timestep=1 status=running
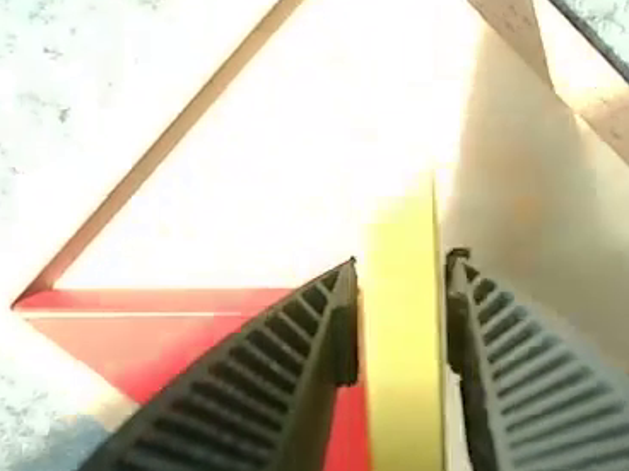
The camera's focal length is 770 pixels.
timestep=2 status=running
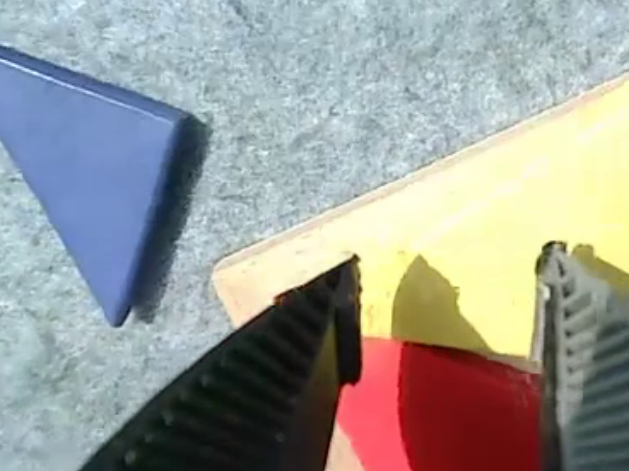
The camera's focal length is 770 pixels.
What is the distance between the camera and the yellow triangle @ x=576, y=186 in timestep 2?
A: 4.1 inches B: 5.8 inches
B
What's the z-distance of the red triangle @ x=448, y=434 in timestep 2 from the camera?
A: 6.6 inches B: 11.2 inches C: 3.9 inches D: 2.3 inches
A
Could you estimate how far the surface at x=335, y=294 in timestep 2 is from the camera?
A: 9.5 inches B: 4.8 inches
B
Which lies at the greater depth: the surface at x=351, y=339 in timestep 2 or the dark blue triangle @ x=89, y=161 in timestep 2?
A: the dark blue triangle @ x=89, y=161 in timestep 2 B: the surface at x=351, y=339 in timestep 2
A
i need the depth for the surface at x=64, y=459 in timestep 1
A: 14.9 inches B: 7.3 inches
B
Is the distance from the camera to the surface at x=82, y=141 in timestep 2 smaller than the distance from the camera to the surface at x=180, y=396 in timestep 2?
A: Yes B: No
B
